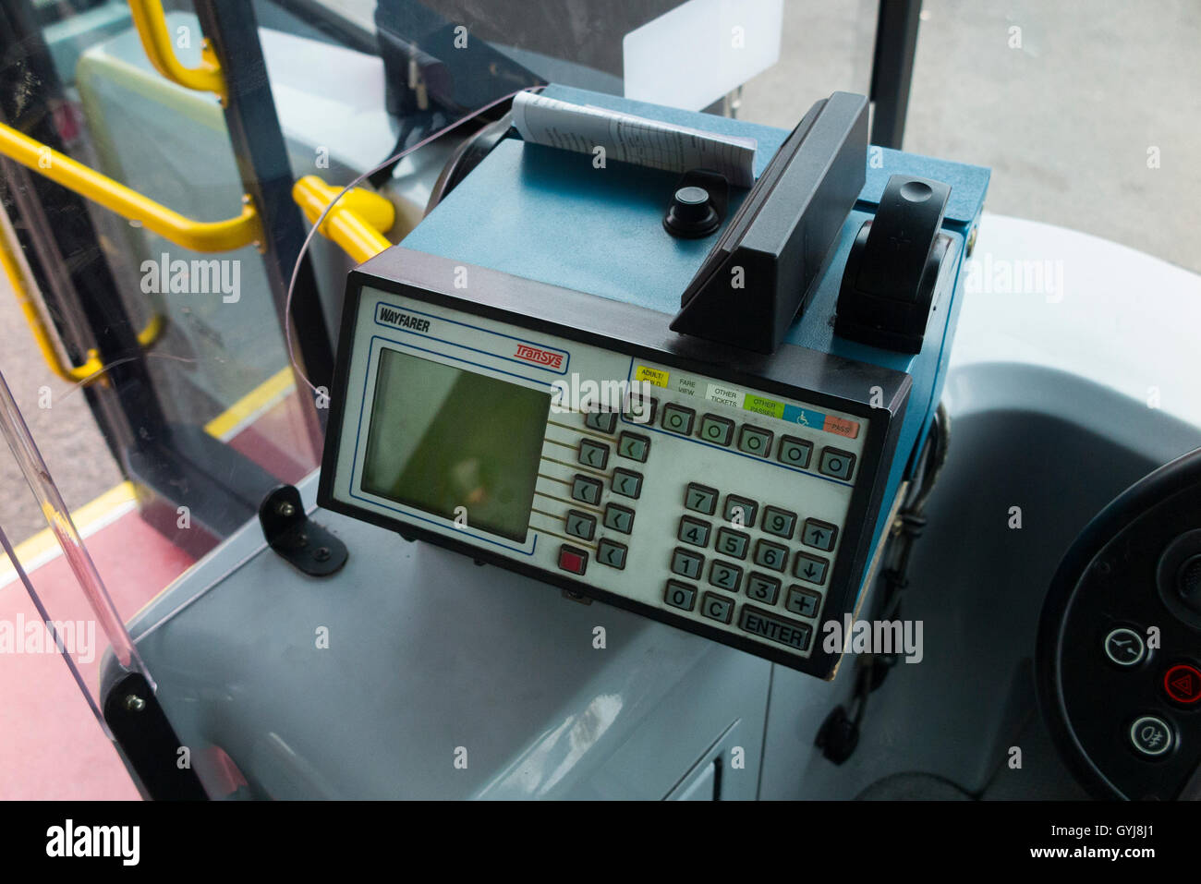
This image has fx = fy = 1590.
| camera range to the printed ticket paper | 825 millimetres |
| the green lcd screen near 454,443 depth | 800 millimetres |
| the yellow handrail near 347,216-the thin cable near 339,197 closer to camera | the thin cable |
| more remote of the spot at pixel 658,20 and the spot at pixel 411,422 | the spot at pixel 658,20 |
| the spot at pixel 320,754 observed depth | 795 millimetres |
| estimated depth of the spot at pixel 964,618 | 1151 millimetres |
